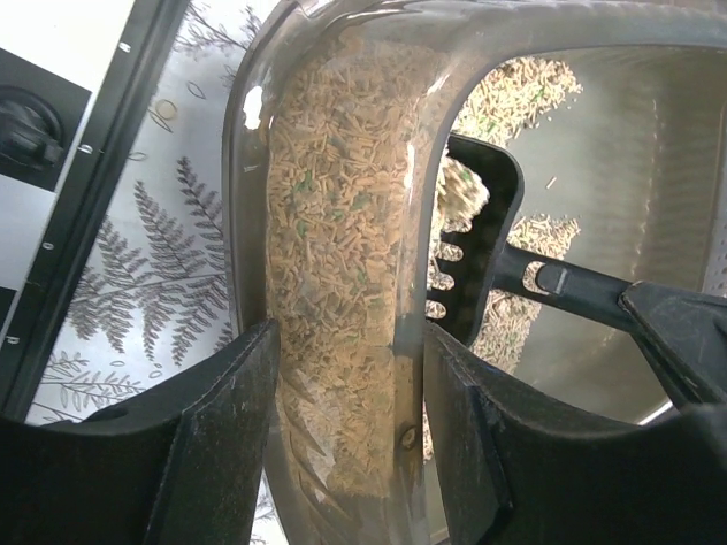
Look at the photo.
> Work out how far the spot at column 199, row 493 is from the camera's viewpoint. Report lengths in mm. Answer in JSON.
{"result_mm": 73}
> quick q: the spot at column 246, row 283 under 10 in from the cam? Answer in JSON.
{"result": true}
